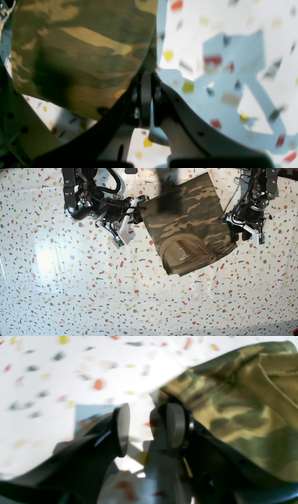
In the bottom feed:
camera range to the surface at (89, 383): 12 centimeters
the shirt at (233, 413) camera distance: 13 centimeters
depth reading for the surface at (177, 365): 14 centimeters
